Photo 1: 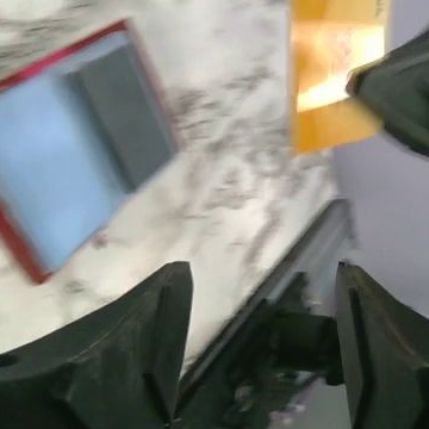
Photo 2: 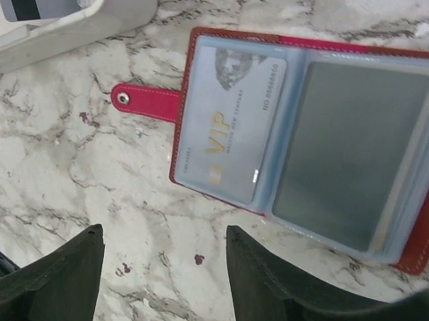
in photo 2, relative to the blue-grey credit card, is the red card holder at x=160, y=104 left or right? left
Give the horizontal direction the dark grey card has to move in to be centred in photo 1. right
